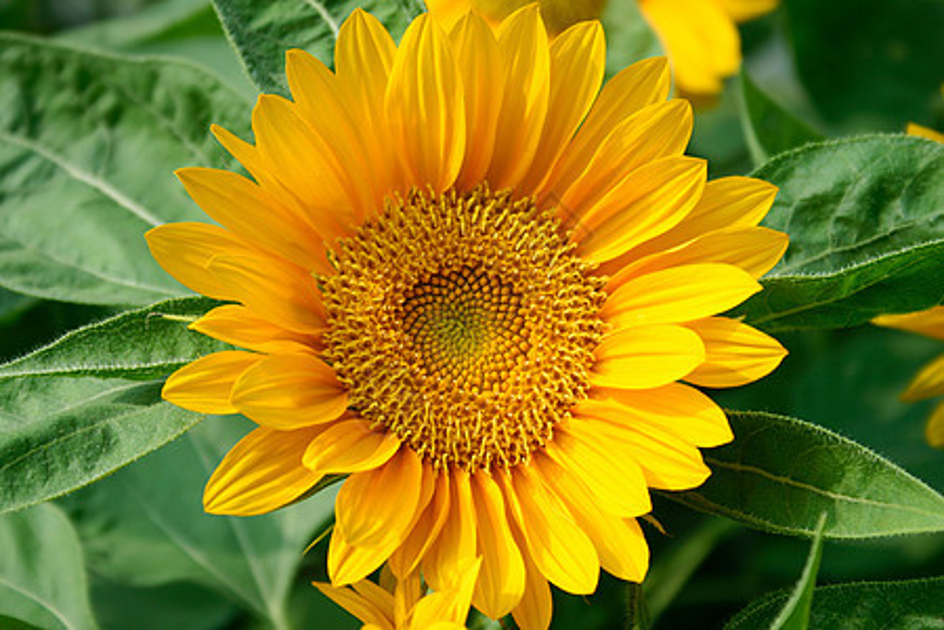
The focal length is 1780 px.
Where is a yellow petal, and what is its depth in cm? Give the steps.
Location: (714, 250)
Edge pixels: (611, 278), (787, 240)
Apparent span = sqrt((787 - 611)^2 + (278 - 240)^2) = 180 px
Real span: about 4.6 cm
Distance from the camera = focal length * real span / apparent span = 1780 * 4.6 / 180 = 45.5 cm
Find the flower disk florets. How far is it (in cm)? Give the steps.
Location: (462, 326)
Edge pixels: (374, 219), (552, 431)
Apparent span = sqrt((552 - 374)^2 + (431 - 219)^2) = 277 px
Real span: about 7.6 cm
Distance from the camera = focal length * real span / apparent span = 1780 * 7.6 / 277 = 48.8 cm
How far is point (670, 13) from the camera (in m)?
0.66
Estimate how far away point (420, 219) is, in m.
0.49
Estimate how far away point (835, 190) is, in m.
0.49
